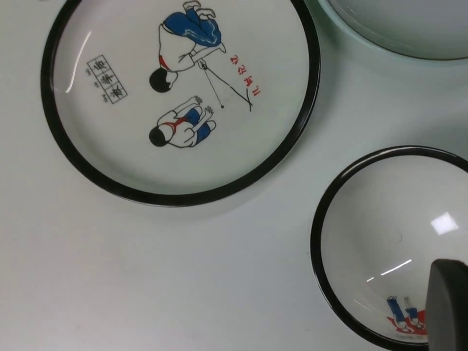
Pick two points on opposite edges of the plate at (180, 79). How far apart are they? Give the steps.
Real span ≈ 18.0 cm
Opposite edges: (43, 103), (313, 103)
Apparent span = 313 - 43 = 270 px
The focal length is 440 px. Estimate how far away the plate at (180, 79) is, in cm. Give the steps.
Depth = focal length * real span / apparent span = 440 * 18.0 / 270 = 29.3 cm
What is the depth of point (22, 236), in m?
0.306
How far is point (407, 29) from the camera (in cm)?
31.0
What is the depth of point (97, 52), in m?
0.313
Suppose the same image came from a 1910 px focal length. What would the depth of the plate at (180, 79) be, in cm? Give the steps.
Depth = focal length * real span / apparent span = 1910 * 18.0 / 270 = 127.3 cm
